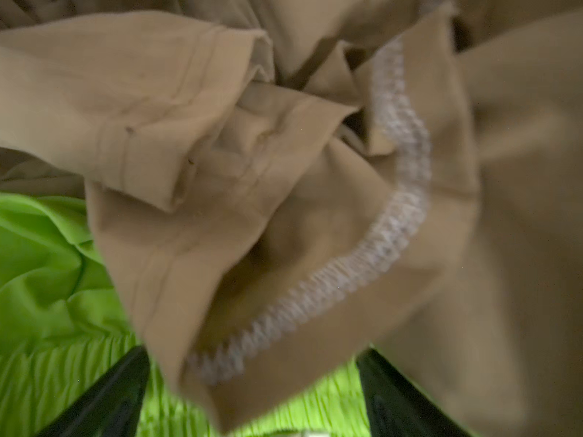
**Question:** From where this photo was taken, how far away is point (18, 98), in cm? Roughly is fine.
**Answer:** approximately 5 cm

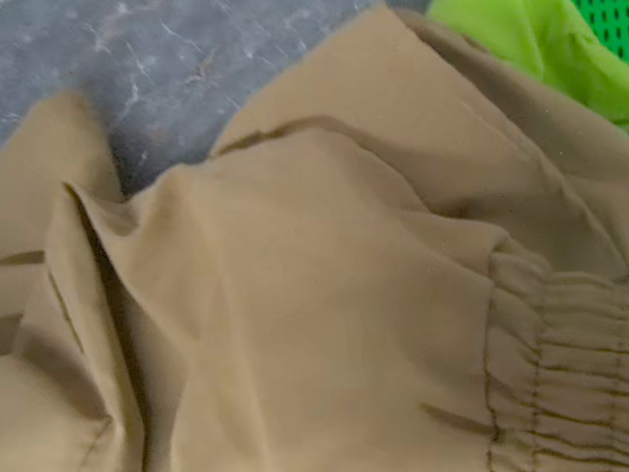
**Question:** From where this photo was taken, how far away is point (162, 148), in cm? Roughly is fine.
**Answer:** approximately 41 cm

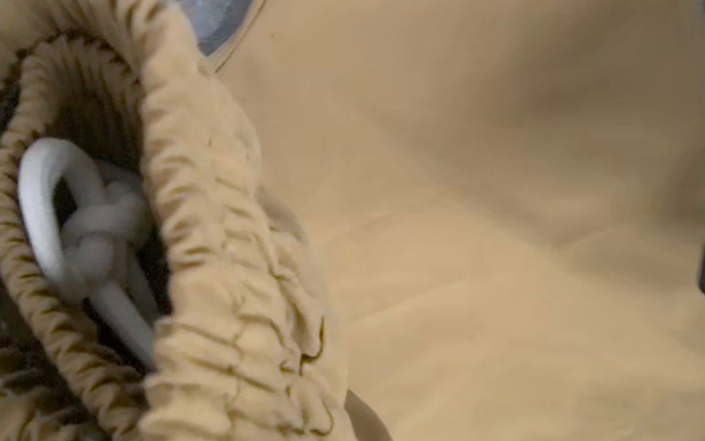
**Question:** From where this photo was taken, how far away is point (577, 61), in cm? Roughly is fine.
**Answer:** approximately 36 cm

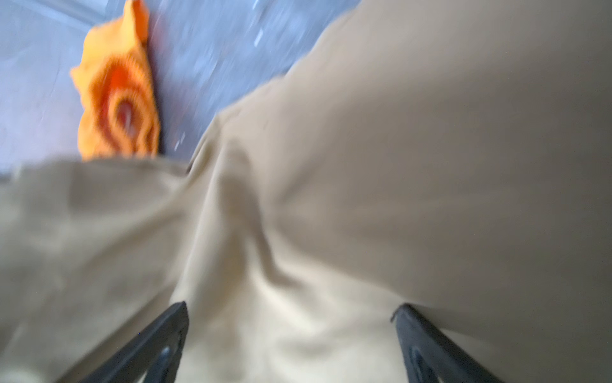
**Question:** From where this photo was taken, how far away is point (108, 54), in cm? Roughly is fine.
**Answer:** approximately 29 cm

